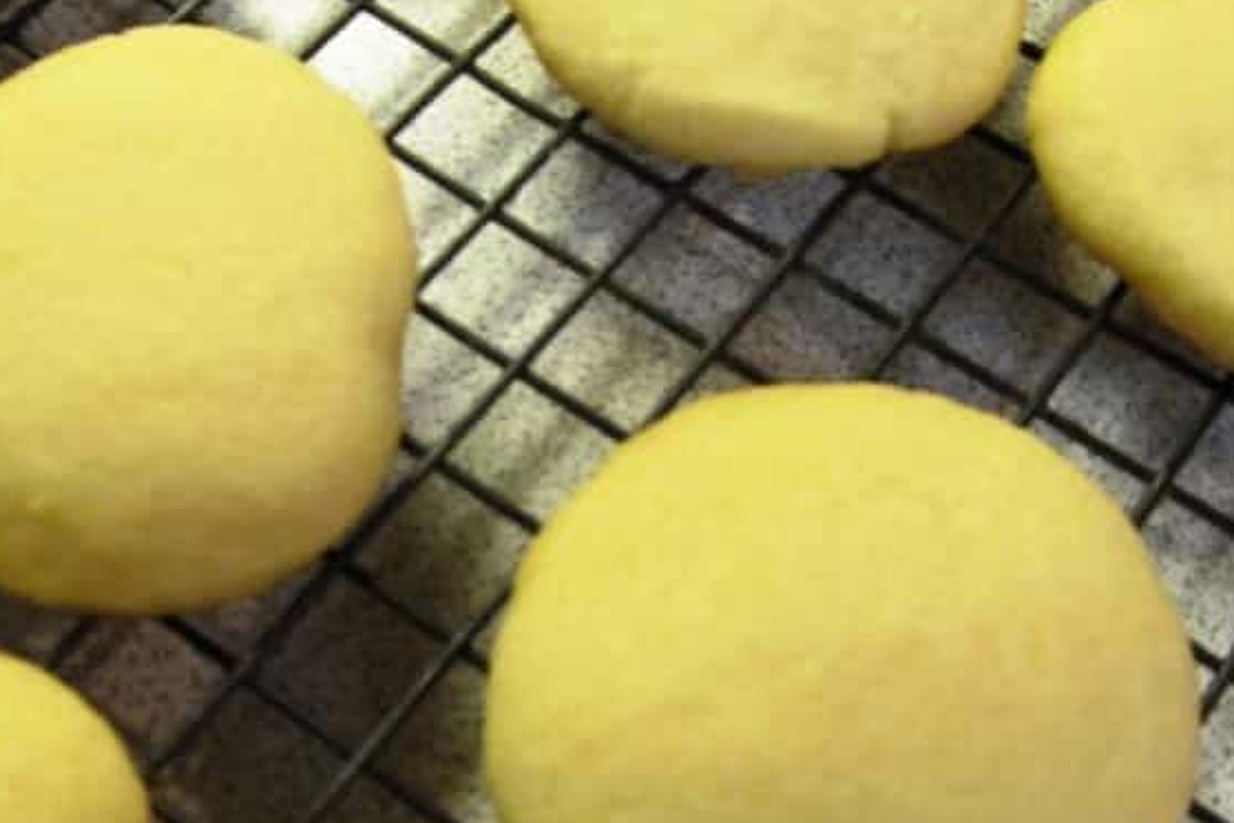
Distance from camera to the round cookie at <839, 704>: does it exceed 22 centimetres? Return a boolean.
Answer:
true
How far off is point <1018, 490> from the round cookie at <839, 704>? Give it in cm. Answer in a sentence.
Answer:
The distance of the round cookie at <839, 704> from point <1018, 490> is about 3.5 centimetres.
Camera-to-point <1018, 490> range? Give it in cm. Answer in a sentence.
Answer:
Point <1018, 490> appears at a camera distance of 30.2 centimetres.
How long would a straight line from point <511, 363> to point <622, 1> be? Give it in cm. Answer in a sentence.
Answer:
The distance from point <511, 363> to point <622, 1> is 4.4 centimetres.
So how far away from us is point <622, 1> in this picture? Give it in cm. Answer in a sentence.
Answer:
Along the camera's viewing axis, point <622, 1> is 33.6 centimetres out.
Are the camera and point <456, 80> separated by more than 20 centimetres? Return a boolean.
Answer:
true
